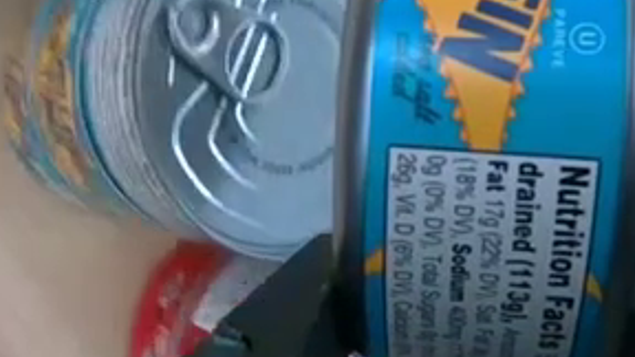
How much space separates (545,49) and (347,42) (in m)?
0.02

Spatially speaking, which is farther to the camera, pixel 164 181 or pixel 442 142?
pixel 164 181

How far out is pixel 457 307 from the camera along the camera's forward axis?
0.08 metres

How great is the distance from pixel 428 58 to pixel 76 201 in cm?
18.0

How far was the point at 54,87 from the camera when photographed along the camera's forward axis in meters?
0.19

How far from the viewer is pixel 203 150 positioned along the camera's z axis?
0.16m

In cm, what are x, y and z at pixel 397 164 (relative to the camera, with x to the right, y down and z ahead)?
(0.9, -0.2, 7.9)

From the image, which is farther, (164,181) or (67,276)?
(67,276)

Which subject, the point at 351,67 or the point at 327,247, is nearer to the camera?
the point at 351,67

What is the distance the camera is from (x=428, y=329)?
87mm

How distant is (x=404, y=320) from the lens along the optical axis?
3.43 inches

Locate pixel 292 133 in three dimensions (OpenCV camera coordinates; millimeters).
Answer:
(-6, -11, 172)

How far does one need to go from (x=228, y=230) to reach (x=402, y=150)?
0.10 meters

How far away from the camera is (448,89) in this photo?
76 mm

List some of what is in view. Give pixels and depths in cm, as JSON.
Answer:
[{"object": "blue yellowfin tuna tin", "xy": [494, 109], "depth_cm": 7.5}, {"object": "red tin", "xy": [181, 307], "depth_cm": 23.5}, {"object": "silver pull-tab lid", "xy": [212, 53], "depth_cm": 15.9}, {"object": "blue side wall", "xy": [488, 318], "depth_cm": 8.4}]

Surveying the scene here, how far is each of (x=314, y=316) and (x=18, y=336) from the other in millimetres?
185

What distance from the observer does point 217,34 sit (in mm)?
159

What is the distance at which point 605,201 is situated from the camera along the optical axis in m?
0.07
